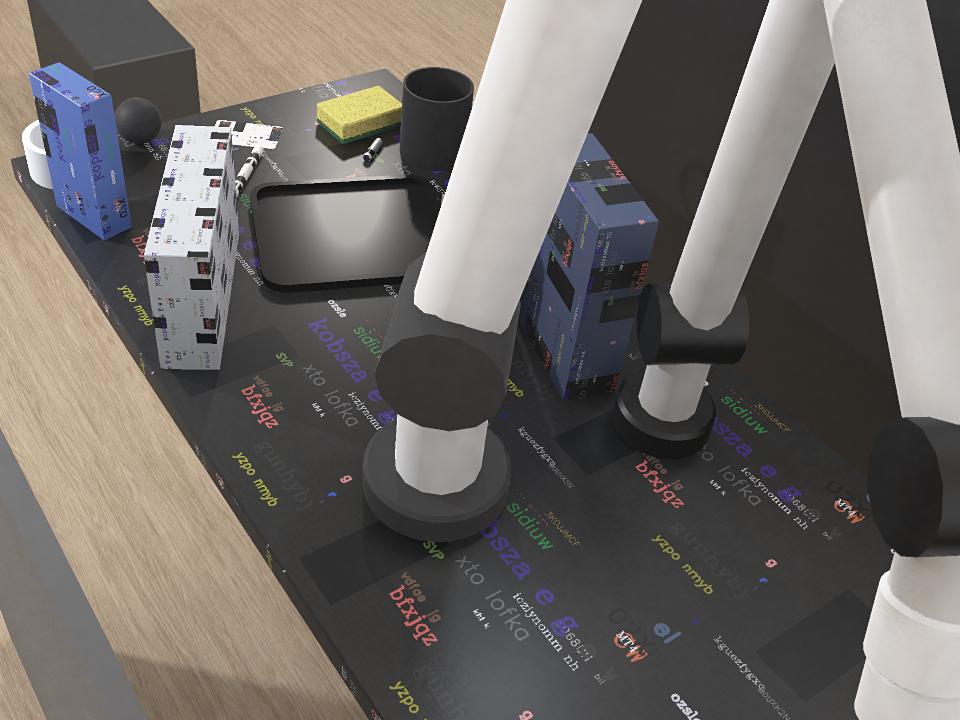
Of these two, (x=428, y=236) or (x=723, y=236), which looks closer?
(x=723, y=236)

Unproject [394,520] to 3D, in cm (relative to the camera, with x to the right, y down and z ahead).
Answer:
(-7.5, 14.0, 93.1)

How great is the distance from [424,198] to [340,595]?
1.910 feet

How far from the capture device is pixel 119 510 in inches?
81.39

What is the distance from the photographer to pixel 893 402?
4.616 ft

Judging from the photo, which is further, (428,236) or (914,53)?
(428,236)

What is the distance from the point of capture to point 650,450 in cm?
103.0

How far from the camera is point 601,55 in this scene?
25.60 inches

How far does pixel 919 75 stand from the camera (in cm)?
61.2

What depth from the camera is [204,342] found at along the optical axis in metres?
1.042

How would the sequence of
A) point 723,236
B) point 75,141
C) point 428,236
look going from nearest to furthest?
point 723,236
point 75,141
point 428,236

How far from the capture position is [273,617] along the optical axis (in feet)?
6.325

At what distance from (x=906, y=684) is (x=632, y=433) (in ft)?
1.510

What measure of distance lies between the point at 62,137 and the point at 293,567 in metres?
0.558

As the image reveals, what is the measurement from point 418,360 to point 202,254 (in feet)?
0.927

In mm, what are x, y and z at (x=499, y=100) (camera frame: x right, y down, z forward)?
(12, -165, 679)

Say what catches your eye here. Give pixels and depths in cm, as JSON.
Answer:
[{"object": "sponge", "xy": [359, 114], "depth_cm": 139.5}, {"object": "box", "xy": [193, 248], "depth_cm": 97.8}]

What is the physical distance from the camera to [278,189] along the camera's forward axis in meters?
1.296
